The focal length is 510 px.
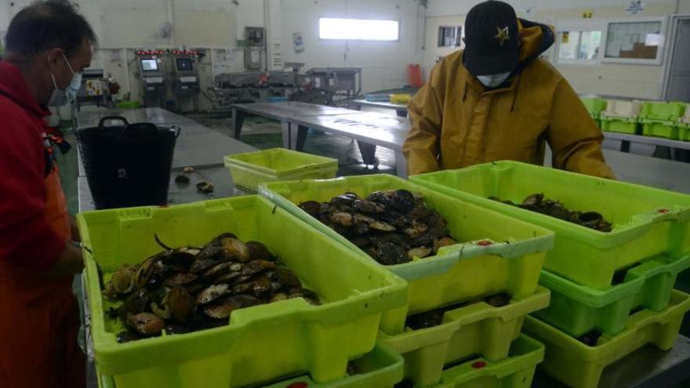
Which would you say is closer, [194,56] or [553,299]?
[553,299]

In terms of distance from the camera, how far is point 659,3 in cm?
782

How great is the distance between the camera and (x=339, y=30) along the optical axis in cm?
1203

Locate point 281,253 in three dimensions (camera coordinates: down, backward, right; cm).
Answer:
(14, -118, -15)

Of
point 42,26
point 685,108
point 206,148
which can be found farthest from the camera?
point 685,108

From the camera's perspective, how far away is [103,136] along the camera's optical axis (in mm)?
1637

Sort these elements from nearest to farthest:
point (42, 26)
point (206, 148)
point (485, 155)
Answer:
point (42, 26), point (485, 155), point (206, 148)

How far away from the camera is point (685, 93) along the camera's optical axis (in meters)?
7.89

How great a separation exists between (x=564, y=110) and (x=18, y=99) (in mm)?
1752

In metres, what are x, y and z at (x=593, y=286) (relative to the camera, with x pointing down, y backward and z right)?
(0.19, -1.04, 0.51)

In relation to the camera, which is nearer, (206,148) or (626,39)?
(206,148)

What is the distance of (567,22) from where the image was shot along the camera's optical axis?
30.0 feet

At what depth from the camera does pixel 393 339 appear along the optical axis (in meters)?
0.85

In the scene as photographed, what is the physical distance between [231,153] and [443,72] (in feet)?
5.67

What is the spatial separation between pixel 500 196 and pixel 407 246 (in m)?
0.74

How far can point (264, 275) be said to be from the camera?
0.99 meters

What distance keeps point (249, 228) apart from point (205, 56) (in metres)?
9.39

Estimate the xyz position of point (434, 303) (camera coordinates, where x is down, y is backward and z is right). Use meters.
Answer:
(0.21, -0.96, 0.17)

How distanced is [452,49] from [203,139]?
382 inches

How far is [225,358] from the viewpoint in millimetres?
688

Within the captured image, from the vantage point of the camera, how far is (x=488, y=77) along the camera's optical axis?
6.07 ft

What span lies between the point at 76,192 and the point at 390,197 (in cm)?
450

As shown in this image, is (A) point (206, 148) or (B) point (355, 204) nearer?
(B) point (355, 204)
